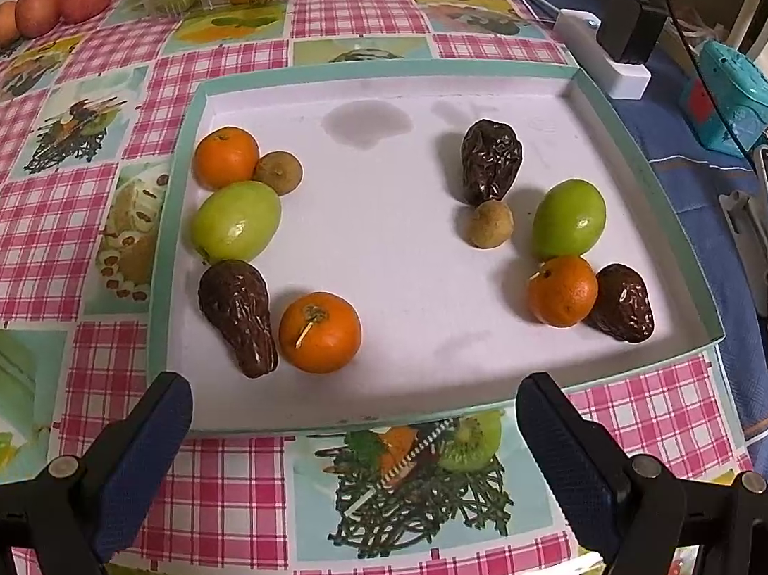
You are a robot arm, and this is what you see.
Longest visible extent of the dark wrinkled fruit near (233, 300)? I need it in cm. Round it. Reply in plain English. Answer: It's about 5 cm long.
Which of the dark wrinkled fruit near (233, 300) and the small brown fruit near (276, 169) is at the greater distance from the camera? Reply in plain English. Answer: The small brown fruit sits farther back.
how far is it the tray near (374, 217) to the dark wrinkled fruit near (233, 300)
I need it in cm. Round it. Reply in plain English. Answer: Straight line: 9 cm.
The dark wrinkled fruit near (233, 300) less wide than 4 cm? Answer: Yes.
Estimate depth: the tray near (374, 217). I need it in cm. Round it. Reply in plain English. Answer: The tray near (374, 217) sits about 24 cm away.
